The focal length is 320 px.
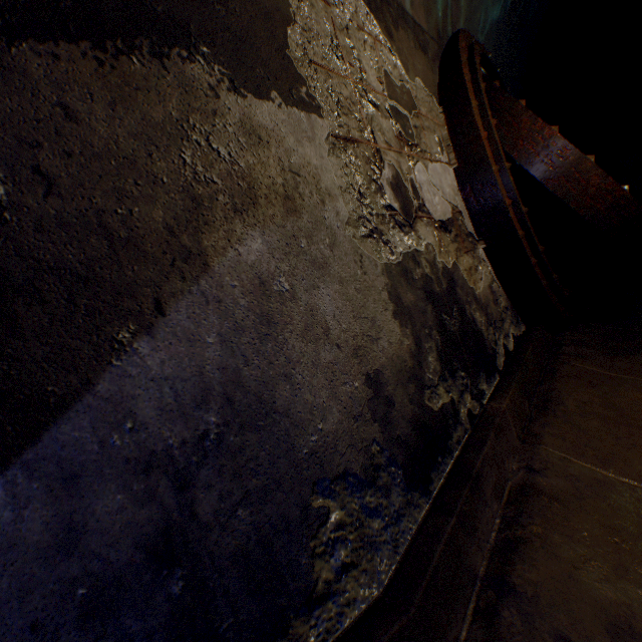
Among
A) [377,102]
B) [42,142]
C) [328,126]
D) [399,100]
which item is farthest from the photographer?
[399,100]

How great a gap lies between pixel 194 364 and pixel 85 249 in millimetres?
348

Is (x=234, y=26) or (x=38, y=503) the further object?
(x=234, y=26)

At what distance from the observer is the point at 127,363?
0.72m

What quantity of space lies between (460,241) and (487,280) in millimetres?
436

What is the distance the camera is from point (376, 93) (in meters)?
1.72

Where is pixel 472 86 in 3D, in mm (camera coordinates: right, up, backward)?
(1178, 1816, -2488)

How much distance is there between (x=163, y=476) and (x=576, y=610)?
1.30 metres

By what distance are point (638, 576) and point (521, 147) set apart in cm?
253

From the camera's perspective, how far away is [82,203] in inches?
28.4

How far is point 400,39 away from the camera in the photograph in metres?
2.10

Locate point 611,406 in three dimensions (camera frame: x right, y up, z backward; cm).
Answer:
(182, -54, -201)

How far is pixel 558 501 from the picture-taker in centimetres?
136

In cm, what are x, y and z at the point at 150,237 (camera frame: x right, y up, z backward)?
(-41, 20, -78)

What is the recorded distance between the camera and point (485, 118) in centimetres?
239

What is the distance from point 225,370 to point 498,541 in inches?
48.4

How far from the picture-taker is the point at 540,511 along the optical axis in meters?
1.31

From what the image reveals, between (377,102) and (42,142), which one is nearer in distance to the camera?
(42,142)

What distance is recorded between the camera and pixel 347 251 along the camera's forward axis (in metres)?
1.22

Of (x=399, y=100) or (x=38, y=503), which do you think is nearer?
(x=38, y=503)

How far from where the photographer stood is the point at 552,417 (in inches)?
74.1

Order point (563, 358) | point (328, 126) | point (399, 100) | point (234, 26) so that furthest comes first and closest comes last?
point (563, 358)
point (399, 100)
point (328, 126)
point (234, 26)

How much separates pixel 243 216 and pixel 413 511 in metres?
1.13
